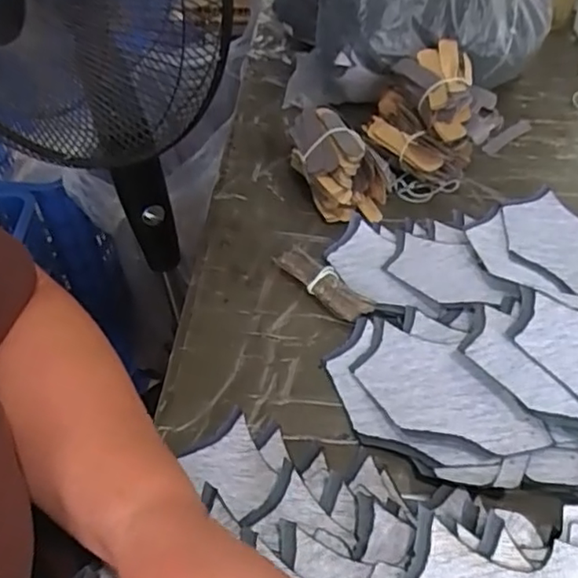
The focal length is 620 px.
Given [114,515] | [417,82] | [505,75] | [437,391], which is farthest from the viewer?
[505,75]

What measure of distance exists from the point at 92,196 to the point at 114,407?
0.71 meters

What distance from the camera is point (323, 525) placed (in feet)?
1.14

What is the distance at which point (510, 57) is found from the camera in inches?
26.32

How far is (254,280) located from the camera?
1.706 feet

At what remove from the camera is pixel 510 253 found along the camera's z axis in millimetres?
497

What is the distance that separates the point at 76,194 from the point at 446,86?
1.981ft

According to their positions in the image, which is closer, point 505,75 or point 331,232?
point 331,232

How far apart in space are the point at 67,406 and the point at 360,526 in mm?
169

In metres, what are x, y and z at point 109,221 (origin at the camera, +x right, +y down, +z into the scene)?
(-0.287, -0.109, 0.987)

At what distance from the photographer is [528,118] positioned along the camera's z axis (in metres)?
0.72

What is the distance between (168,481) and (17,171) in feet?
2.62

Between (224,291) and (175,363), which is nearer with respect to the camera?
(175,363)

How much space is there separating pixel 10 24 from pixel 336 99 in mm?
362

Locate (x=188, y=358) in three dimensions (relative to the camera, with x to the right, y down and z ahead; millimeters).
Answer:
(-76, 52, 463)

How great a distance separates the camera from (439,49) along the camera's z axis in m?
0.62

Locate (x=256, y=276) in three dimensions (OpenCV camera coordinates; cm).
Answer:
(-2.8, -1.0, 52.3)

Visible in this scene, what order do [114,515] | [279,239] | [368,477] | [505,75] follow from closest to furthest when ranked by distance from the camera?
[114,515] < [368,477] < [279,239] < [505,75]

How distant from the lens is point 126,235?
3.286 ft

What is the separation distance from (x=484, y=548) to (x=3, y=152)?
34.10 inches

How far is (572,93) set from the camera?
0.76 meters

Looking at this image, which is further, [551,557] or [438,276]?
[438,276]

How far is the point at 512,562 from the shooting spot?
0.32 meters
